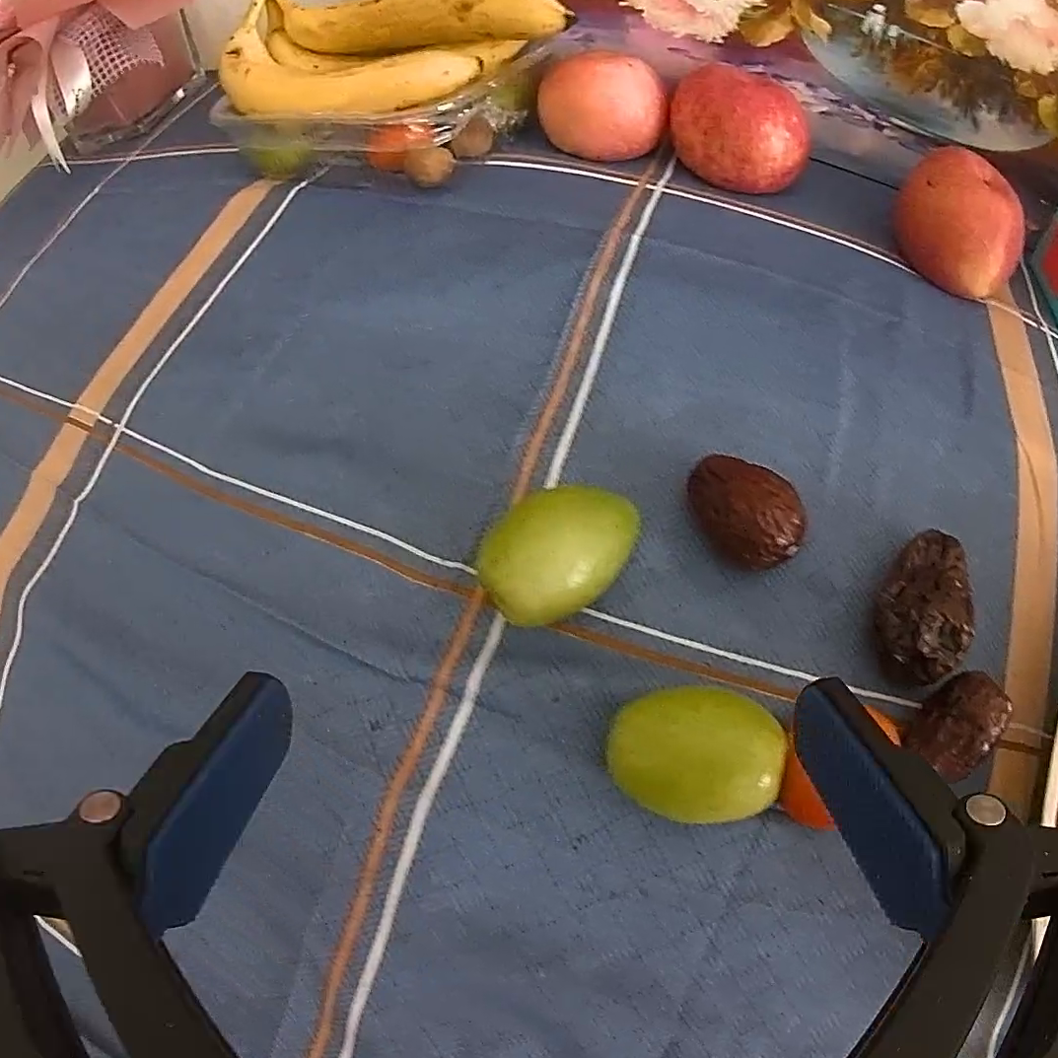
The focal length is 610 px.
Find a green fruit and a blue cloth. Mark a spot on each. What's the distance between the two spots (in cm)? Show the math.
Green fruit: at (562, 546), depth ≈ 16.9 cm
Blue cloth: at (441, 902), depth ≈ 15.1 cm
Gap across the image ≈ 11.3 cm
Depth gap = 16.9 − 15.1 = 1.8 cm
Straight-line distance = √(gap across the image² + depth gap²) = √(11.3² + 1.8²) = 11.4 cm
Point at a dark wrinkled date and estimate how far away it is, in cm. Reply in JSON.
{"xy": [923, 613], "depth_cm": 15.6}
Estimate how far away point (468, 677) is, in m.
0.182
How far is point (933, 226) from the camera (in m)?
0.225
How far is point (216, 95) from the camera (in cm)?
39.2
